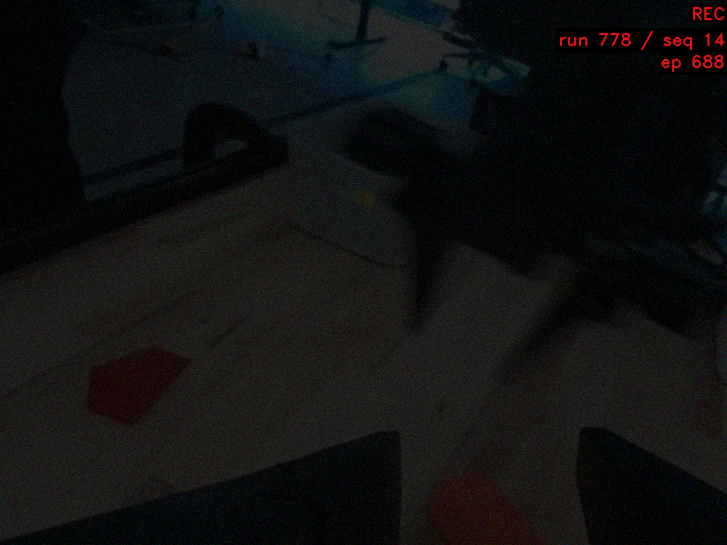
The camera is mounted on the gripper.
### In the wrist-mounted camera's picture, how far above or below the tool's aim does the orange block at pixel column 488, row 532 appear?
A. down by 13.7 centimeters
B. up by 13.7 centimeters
A. down by 13.7 centimeters

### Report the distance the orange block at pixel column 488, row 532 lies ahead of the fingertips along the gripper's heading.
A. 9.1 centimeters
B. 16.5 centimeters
B. 16.5 centimeters

